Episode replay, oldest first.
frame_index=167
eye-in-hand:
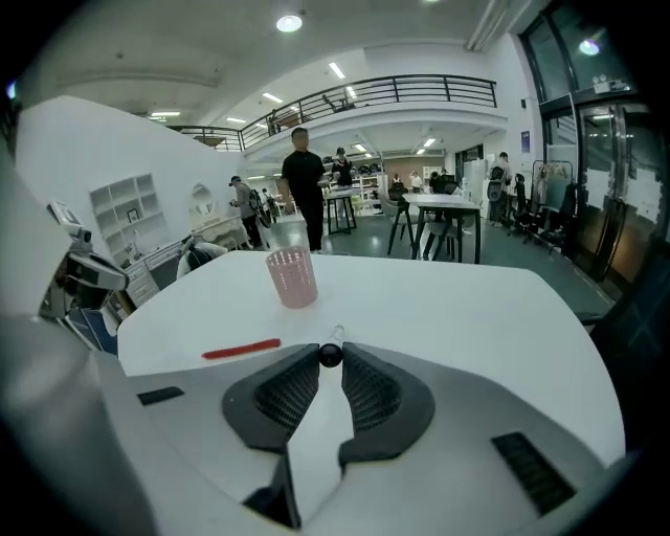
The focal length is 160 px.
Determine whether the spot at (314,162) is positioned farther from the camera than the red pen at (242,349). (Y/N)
Y
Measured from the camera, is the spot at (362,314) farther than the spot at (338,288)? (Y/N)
N
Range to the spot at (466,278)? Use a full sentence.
The camera sees the spot at (466,278) at a depth of 30.0 cm.
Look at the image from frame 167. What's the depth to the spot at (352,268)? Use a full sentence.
Looking through the camera, the spot at (352,268) is about 41.8 cm away.
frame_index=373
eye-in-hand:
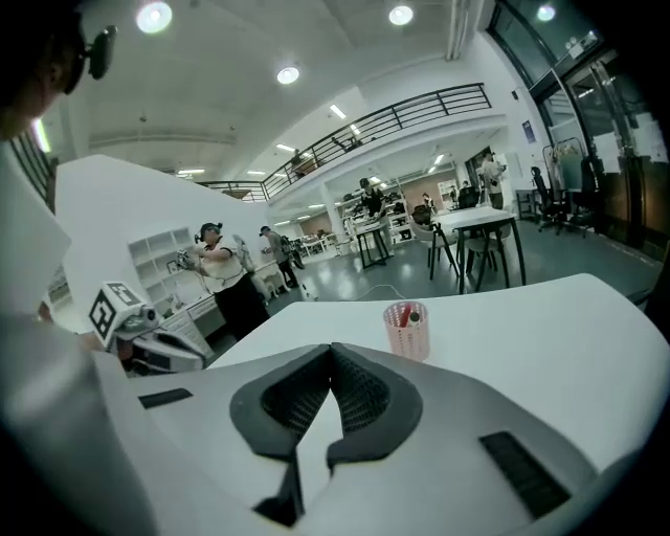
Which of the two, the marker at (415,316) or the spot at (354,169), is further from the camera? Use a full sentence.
Of the marker at (415,316) and the spot at (354,169), the one with the larger depth is the spot at (354,169).
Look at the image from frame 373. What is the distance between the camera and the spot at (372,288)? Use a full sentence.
From the lens, the spot at (372,288) is about 228.4 cm away.
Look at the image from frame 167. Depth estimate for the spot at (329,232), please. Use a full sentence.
The z-distance from the camera to the spot at (329,232) is 317.2 cm.
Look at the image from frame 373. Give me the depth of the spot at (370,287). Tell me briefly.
The camera depth at the spot at (370,287) is 232.5 cm.
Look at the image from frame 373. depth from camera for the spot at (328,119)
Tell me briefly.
The camera depth at the spot at (328,119) is 430.1 cm.
